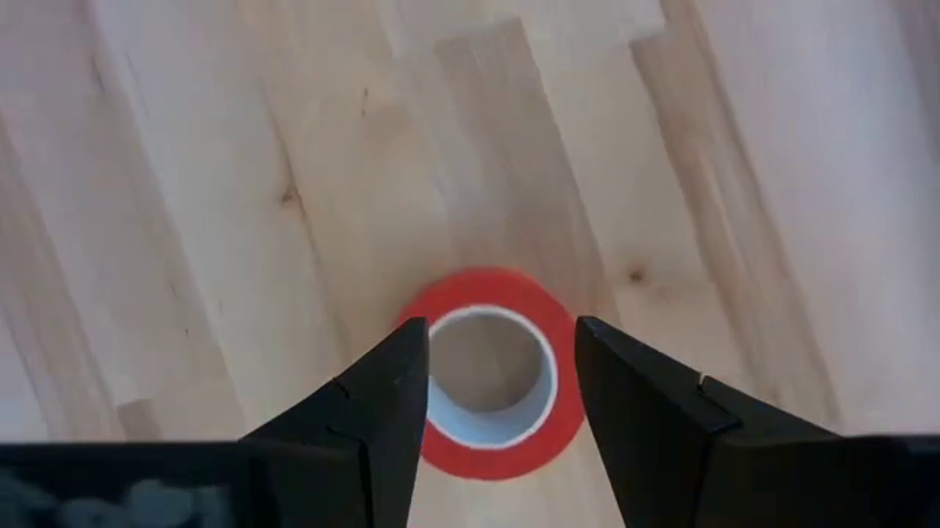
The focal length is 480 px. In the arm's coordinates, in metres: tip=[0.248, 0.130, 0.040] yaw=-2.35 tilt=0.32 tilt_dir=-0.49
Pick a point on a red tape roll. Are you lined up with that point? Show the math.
Red tape roll: pixel (488, 446)
Spot straight below the gripper: (514, 323)
Gap right in the image ≈ -0.008 m
Gap up in the image ≈ -0.036 m
Image right, in the arm's axes = (cos(yaw), sin(yaw)) = (cos(-2.35), sin(-2.35)) = (-0.703, -0.711)
Image up, in the arm's axes = (-sin(yaw), cos(yaw)) = (0.711, -0.703)
Move = gap right × image right + gap up × image up = -0.008 × (-0.703, -0.711) + (-0.036) × (0.711, -0.703) = (-0.020, 0.031) m
Goal = tip + move = (0.248, 0.130) + (-0.020, 0.031) = (0.228, 0.161) m
Length of the move = √((-0.020)² + 0.031²) = 0.037 m
Lined up (within 0.02 m)? 0.037 ≥ 0.02, so no
